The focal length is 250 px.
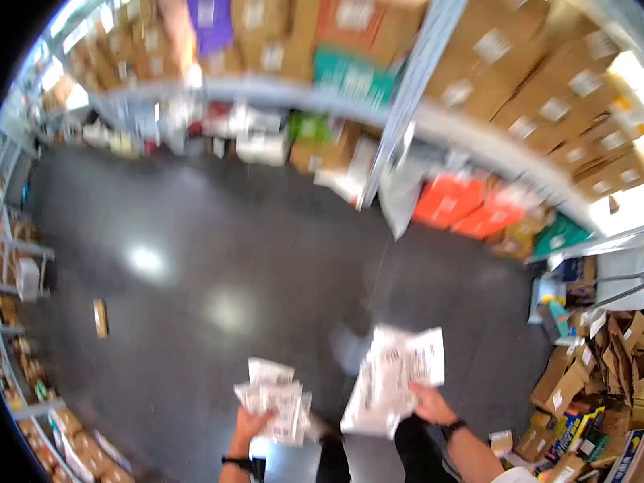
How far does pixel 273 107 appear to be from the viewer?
0.83 meters

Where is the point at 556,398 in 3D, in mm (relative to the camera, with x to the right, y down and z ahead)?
(1191, 825, 636)

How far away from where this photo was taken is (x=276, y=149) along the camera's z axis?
1.07m

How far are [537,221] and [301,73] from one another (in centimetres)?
105.8

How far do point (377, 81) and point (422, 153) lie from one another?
29.5cm

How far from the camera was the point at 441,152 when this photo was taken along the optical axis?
62.9cm

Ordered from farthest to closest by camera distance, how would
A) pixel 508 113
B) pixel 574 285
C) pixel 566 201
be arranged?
pixel 574 285
pixel 566 201
pixel 508 113

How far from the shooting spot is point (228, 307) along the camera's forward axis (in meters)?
1.07

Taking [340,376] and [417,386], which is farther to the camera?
[340,376]

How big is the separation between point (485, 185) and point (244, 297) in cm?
109.5

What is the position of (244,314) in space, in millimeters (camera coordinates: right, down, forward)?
(-358, 325, 1053)

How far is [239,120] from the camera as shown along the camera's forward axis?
913 millimetres

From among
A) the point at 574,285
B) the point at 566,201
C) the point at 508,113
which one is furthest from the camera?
the point at 574,285

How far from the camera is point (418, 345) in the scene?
475 mm

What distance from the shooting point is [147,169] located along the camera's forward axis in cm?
127.1

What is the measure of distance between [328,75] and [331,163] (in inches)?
22.37

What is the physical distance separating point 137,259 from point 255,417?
1.42 m

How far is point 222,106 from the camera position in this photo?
2.829 ft

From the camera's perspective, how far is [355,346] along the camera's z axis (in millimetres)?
998

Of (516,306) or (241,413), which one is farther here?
(516,306)

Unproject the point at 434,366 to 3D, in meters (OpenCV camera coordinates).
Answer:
(0.248, 0.284, 0.467)

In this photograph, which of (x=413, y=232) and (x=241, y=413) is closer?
(x=241, y=413)

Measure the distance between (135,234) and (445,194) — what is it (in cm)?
183.8
